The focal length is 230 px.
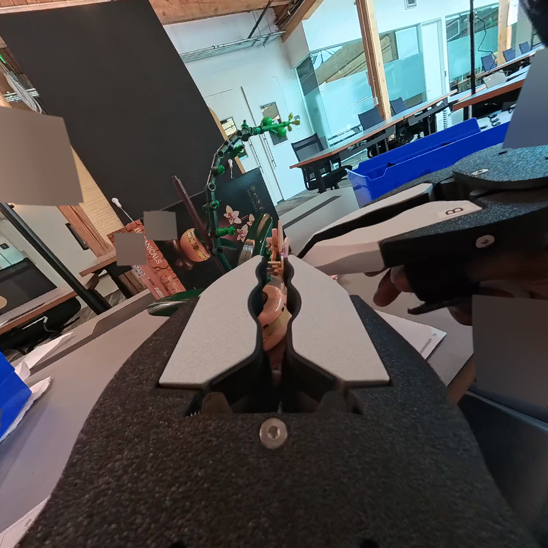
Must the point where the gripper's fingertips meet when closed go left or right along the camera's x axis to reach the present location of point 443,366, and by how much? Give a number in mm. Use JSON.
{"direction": "right", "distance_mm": 133}

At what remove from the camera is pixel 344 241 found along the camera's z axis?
0.125 m

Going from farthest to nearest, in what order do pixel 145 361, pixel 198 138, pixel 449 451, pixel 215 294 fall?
pixel 198 138, pixel 215 294, pixel 145 361, pixel 449 451

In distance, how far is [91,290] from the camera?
5.292 ft

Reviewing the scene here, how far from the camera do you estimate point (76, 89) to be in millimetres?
441

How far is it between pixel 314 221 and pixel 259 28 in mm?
5506

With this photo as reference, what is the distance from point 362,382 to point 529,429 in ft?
0.940

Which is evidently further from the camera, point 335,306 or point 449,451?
point 335,306

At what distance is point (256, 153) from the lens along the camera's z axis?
4.930m

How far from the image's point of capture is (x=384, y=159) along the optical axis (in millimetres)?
544

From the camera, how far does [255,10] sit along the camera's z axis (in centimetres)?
397.7

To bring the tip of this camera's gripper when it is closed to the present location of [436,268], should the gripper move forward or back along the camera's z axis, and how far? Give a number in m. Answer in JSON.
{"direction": "back", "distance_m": 0.036}

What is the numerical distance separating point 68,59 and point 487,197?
0.701 m

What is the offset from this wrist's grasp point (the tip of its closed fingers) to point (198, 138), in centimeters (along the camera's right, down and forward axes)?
(-17.0, -29.7, 37.4)

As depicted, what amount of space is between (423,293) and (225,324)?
100 millimetres

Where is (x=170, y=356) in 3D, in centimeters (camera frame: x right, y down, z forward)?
(-3.2, 2.5, 7.1)

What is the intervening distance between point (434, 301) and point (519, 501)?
0.685ft

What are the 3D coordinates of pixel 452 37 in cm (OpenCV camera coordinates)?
(369.7, -489.8, 476.8)

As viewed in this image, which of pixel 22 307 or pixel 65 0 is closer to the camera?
pixel 22 307

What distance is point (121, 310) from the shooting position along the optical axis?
2.091ft

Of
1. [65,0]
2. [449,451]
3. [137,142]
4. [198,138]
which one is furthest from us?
[65,0]

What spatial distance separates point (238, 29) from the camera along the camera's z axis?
393.7 centimetres

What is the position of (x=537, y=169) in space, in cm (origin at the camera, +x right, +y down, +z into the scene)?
(10.6, -4.2, 9.3)

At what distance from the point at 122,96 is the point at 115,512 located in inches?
25.64

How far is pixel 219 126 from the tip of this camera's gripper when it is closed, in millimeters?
533

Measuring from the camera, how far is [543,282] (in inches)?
4.10

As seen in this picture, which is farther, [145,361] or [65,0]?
[65,0]
